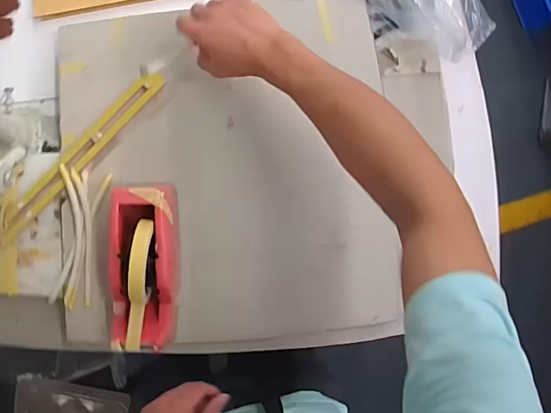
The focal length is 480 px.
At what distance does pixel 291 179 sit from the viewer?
60.9cm

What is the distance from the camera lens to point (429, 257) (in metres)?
0.352

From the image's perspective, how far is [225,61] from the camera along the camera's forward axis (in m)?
0.501

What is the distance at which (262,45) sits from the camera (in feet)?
1.568

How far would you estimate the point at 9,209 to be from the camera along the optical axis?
0.561m

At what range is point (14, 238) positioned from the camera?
0.561 m

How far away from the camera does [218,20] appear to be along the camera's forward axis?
0.488 meters

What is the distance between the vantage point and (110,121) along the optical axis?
0.580m

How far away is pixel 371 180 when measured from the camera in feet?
1.414
